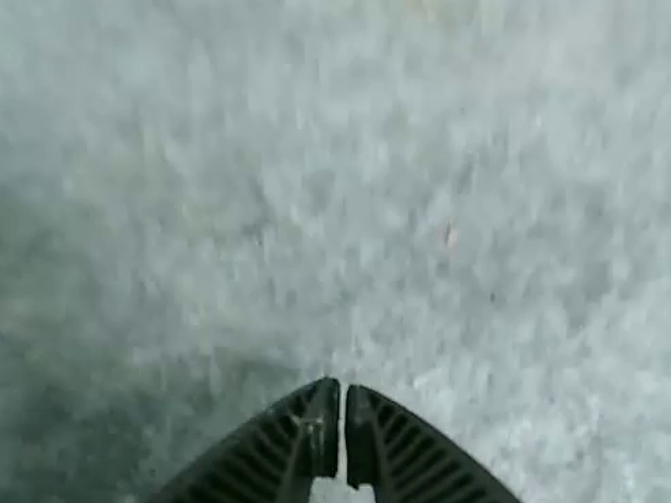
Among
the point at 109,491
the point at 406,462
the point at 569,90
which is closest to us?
the point at 406,462

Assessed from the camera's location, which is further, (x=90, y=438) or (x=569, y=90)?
(x=569, y=90)

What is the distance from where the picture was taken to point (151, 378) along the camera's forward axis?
0.490 ft

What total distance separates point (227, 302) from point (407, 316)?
0.046m

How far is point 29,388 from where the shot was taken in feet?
0.488

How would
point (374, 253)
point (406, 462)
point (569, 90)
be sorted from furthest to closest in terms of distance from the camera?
1. point (569, 90)
2. point (374, 253)
3. point (406, 462)

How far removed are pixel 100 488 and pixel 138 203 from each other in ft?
0.238

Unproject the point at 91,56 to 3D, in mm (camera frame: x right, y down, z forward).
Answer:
(-71, -57, 190)

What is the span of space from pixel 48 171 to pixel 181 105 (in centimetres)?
4.0

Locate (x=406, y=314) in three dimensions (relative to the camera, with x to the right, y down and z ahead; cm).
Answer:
(1.8, 1.6, 15.5)

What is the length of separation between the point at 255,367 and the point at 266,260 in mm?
29

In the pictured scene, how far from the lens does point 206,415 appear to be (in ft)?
0.478

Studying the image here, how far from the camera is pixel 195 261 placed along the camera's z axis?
162 millimetres

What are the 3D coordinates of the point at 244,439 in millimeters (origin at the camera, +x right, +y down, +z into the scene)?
(-15, 32, 104)

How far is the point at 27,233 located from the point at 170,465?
7.2cm

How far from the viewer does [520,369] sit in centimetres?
15.0

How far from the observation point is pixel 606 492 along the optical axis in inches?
5.52

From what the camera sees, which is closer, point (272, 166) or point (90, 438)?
point (90, 438)

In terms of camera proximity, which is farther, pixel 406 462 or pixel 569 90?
pixel 569 90

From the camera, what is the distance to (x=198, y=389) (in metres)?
0.148

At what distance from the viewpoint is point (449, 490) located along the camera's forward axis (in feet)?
0.303

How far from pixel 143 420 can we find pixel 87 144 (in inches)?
3.13

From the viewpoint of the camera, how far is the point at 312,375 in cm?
15.0
